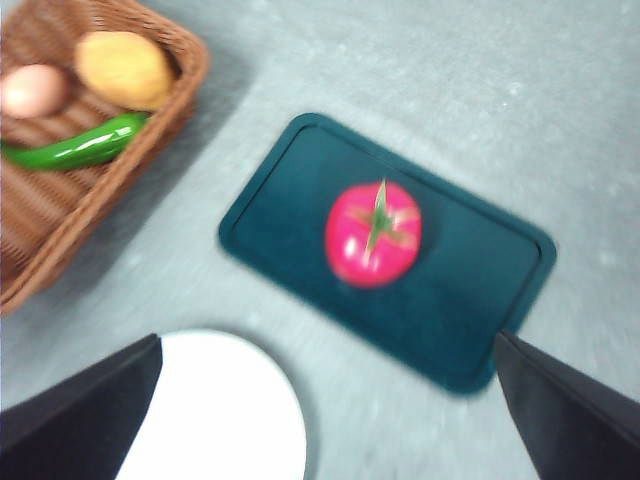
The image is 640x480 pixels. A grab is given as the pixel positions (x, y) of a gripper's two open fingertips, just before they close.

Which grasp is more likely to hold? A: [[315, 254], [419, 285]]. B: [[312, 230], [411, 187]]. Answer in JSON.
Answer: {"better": "B", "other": "slips"}

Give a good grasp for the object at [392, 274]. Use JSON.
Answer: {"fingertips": [[317, 231], [429, 244]]}

